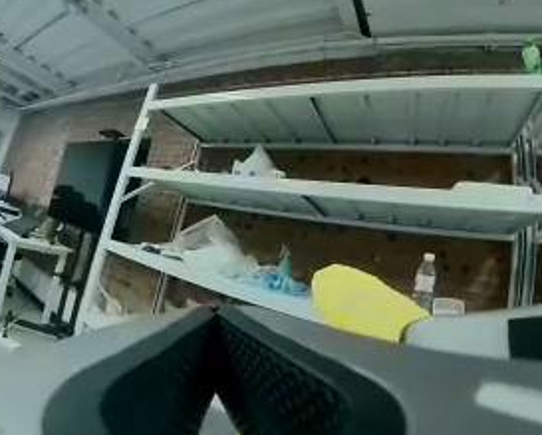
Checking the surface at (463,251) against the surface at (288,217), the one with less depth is the surface at (463,251).
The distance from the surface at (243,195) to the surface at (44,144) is 11.0 feet.
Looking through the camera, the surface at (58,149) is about 9.6 feet away.
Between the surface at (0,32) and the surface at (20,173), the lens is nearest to the surface at (0,32).
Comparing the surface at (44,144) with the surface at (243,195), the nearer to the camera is the surface at (243,195).
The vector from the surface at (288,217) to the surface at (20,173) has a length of 12.8 feet.
